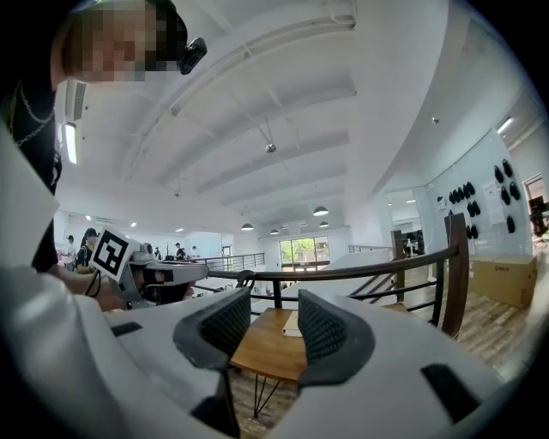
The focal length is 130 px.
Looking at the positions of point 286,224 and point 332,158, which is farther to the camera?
point 286,224

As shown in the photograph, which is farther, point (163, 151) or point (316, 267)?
point (316, 267)

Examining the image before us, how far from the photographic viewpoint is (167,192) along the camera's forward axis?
4023 millimetres

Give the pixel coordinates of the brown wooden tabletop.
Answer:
(262, 347)

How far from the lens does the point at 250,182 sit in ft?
14.885

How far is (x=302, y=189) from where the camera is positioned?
511.3 cm

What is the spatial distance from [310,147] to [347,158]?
4.294ft

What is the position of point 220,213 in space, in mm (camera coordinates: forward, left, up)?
(5666, 2470, 447)

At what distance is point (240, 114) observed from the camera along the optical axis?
199.7 centimetres

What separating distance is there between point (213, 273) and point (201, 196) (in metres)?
4.894

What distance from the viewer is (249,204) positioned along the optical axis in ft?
19.486

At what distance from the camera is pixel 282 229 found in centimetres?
626.7

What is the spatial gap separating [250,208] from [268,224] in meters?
1.197

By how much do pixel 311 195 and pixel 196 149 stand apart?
459.4 cm

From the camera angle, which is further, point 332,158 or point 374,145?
point 332,158

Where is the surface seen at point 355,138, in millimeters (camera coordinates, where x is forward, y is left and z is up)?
(2286, -1774, 1881)

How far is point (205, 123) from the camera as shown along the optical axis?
201.2cm

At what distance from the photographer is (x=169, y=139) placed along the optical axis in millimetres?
2099
